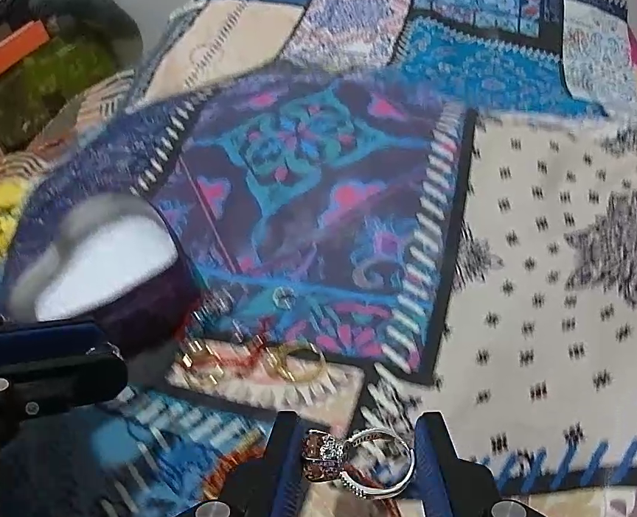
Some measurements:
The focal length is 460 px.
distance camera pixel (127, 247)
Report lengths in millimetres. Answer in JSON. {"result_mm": 234}
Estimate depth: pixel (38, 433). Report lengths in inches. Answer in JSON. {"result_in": 6.8}
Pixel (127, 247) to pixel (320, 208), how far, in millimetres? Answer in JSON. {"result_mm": 109}
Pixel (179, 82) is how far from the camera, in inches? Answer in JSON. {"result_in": 23.6}
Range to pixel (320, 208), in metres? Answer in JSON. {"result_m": 0.253}
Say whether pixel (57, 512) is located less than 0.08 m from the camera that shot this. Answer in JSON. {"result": false}
